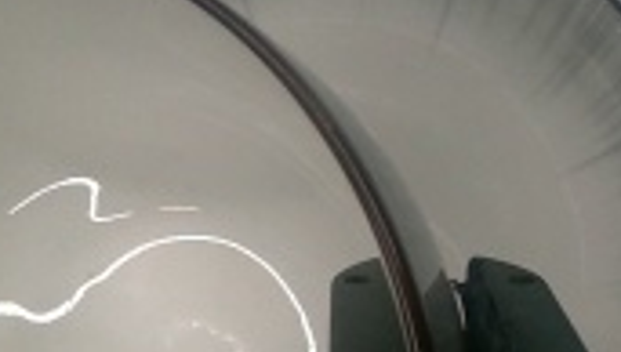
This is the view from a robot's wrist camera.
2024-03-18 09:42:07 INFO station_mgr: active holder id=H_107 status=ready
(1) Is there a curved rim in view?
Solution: Yes, there is.
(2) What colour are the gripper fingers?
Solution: Dark greenish grey
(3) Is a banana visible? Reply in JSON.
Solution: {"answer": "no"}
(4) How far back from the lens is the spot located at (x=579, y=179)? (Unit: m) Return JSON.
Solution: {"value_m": 0.181}
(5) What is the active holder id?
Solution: The active holder id is H_107.
